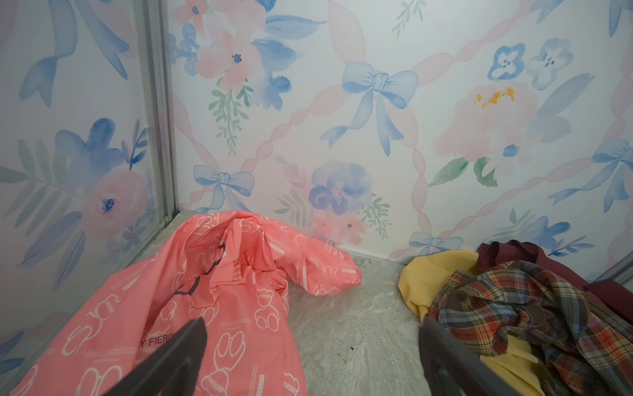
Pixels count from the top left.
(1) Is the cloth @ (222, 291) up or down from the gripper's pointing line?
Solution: Down
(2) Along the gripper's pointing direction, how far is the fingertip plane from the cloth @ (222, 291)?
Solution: About 0.169 m
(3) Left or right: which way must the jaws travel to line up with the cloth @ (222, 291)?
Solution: Left
